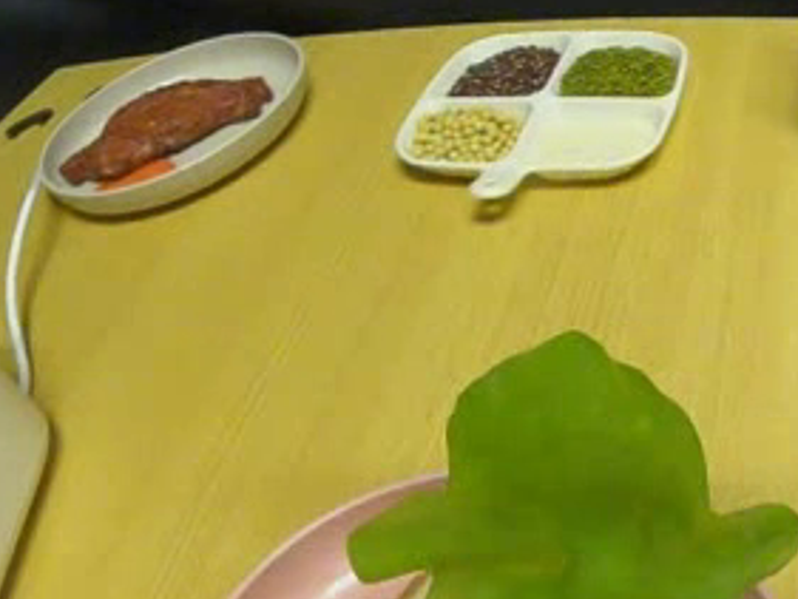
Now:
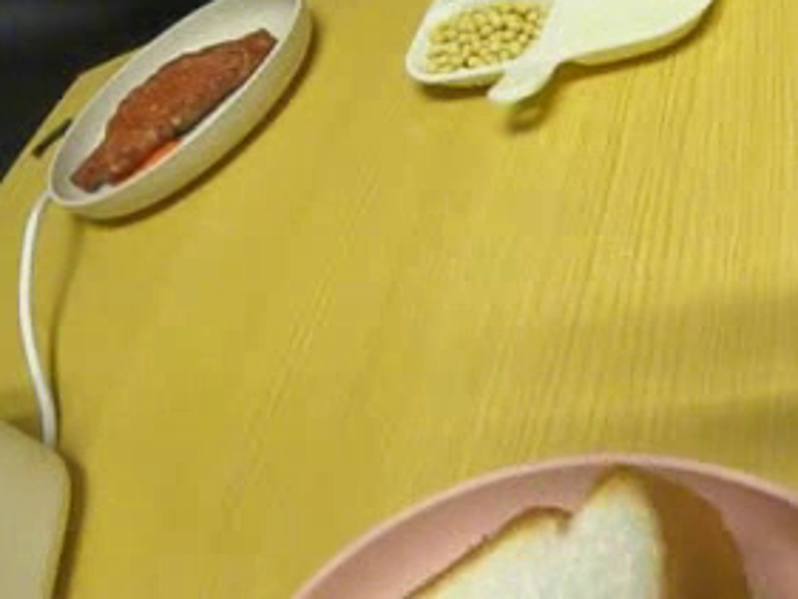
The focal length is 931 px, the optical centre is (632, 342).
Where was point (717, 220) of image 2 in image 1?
[630, 321]
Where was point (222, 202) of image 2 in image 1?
[205, 228]
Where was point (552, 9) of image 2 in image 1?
[525, 126]
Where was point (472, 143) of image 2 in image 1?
[441, 223]
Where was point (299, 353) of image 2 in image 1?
[273, 368]
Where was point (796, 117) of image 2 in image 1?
[702, 253]
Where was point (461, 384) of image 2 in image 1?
[414, 413]
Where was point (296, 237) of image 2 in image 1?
[275, 271]
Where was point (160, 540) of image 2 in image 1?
[129, 501]
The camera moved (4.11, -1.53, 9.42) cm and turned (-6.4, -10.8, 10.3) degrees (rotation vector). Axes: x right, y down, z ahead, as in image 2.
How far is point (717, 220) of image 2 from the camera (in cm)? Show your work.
In image 1: (630, 321)
Lens distortion: too large to triangulate
Depth by eye ≈ 30.7 cm
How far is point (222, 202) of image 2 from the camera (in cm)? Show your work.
In image 1: (205, 228)
Lens distortion: too large to triangulate
Depth by eye ≈ 44.1 cm
